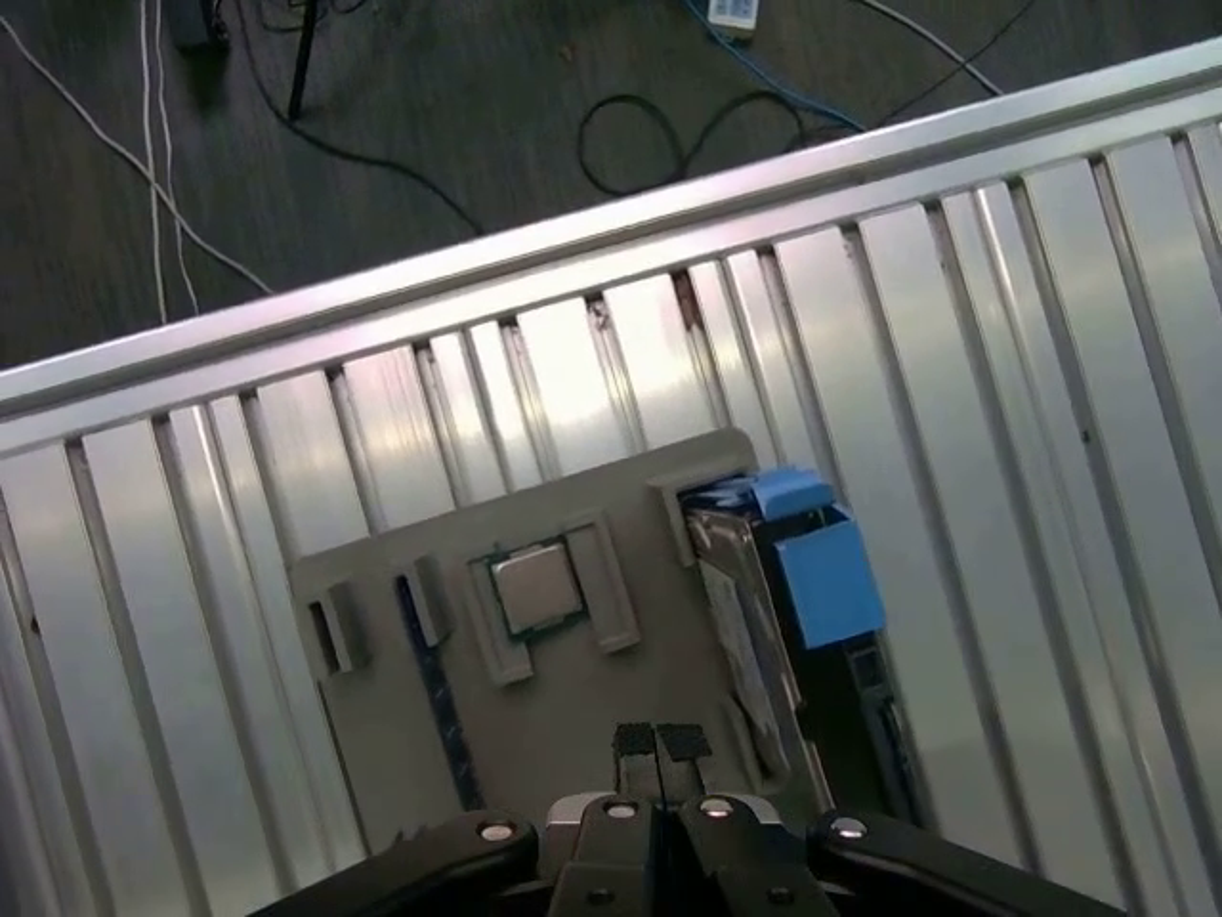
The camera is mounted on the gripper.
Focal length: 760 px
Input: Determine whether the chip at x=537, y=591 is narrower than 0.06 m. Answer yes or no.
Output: yes
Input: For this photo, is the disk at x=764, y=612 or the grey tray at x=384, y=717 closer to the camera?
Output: the disk
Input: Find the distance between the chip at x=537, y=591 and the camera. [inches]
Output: ~12.5 in
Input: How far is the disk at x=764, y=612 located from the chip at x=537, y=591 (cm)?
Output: ~14.5 cm
